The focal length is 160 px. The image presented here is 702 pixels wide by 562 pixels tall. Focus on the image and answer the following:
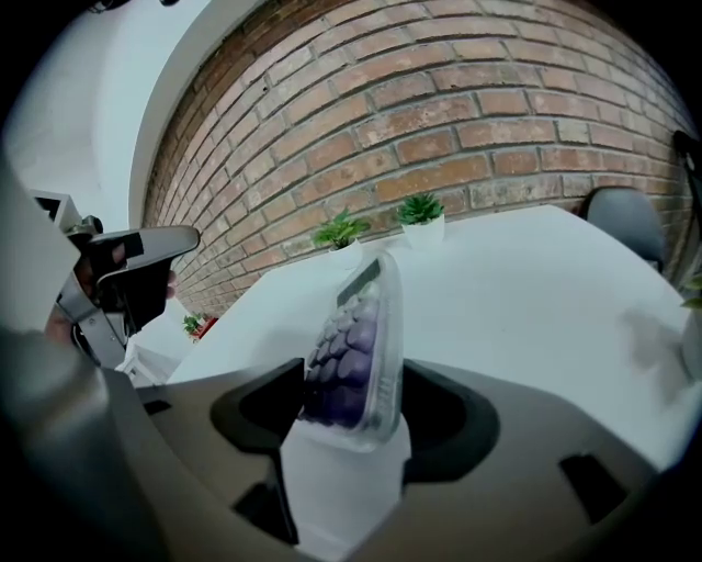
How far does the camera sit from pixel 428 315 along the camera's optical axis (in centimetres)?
15.6

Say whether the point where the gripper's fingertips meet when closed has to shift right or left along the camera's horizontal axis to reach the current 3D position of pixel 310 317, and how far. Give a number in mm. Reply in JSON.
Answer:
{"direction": "left", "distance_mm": 53}

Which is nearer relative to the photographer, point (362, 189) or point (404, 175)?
point (404, 175)

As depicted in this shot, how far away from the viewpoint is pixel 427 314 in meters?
0.158

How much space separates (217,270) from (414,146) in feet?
2.765

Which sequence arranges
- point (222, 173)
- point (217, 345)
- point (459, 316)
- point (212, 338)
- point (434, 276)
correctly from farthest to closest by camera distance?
point (222, 173)
point (212, 338)
point (217, 345)
point (434, 276)
point (459, 316)

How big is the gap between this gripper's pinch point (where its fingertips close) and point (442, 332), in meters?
0.093

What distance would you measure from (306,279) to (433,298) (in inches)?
10.02

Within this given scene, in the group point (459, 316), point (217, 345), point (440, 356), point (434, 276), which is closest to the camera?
point (440, 356)

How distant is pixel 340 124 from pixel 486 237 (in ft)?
1.075

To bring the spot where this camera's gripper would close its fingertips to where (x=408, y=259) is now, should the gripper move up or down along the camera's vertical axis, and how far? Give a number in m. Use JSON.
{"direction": "up", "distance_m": 0.084}

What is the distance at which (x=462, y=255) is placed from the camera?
207 millimetres

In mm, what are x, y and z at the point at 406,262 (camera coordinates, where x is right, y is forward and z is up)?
(83, 247, 25)

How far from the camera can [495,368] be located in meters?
0.088

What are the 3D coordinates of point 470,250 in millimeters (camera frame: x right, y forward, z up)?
(169, 207, 41)

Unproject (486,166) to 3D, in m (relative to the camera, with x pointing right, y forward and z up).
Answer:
(0.248, 0.220, 0.208)

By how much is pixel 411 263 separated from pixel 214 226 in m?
0.656

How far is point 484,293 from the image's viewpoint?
0.144 meters

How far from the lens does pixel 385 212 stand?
0.329m

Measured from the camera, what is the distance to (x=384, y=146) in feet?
0.839

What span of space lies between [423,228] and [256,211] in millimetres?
431

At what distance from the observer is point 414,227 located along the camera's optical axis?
0.229 m

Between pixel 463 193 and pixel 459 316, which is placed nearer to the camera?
pixel 459 316

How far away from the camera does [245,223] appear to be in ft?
1.444

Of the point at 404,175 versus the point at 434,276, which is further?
the point at 404,175

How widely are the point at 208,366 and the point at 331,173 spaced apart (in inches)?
17.27

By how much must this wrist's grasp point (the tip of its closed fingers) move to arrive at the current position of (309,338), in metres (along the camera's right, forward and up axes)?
(-0.047, 0.094, -0.023)
